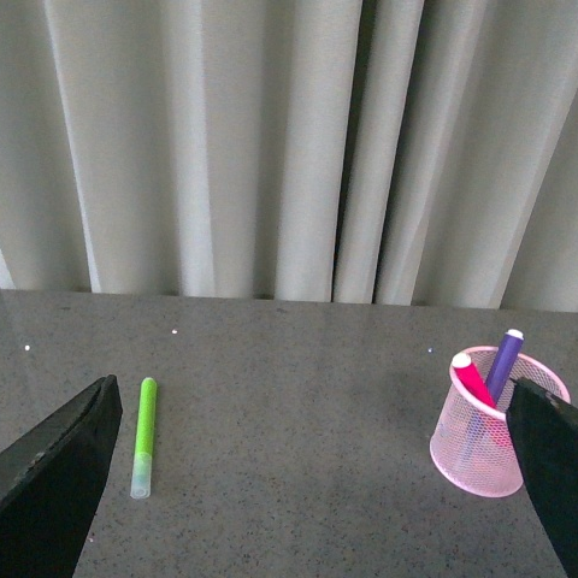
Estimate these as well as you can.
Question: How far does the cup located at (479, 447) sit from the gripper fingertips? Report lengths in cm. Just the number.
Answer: 33.9

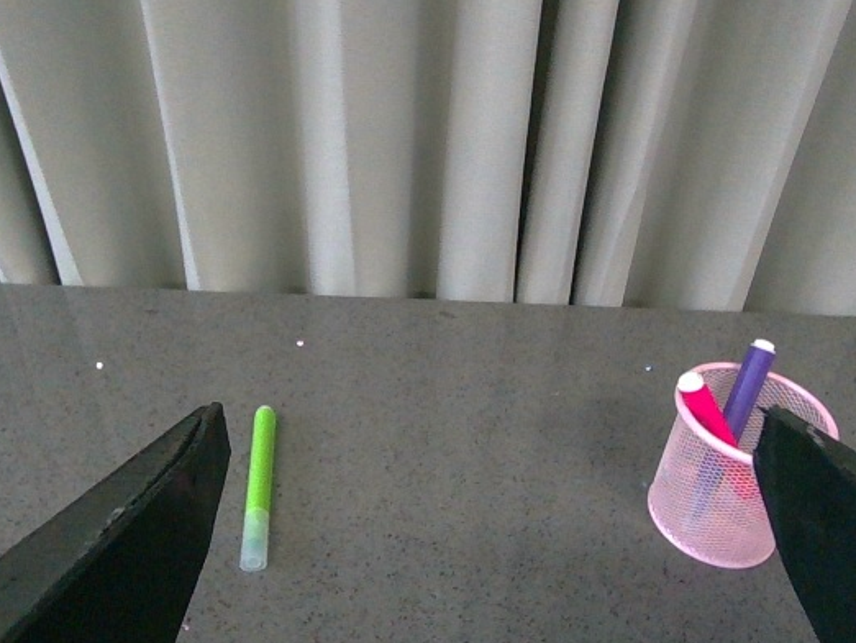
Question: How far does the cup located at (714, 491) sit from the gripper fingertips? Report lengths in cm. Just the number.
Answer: 33.4

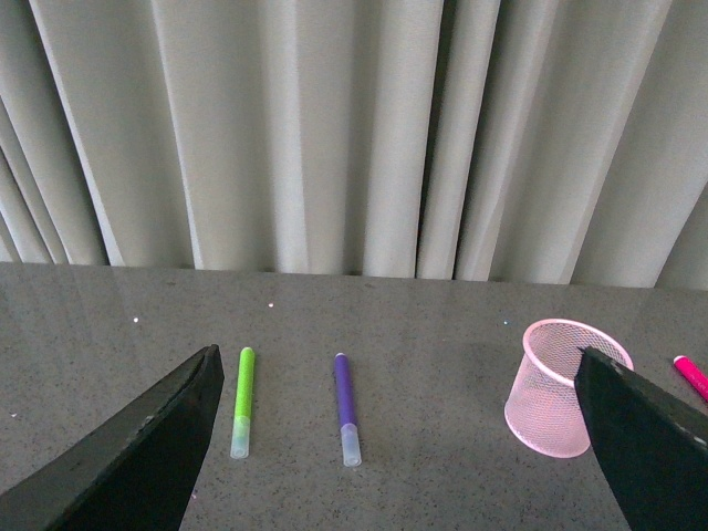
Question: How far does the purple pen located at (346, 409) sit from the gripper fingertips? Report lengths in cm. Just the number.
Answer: 34.7

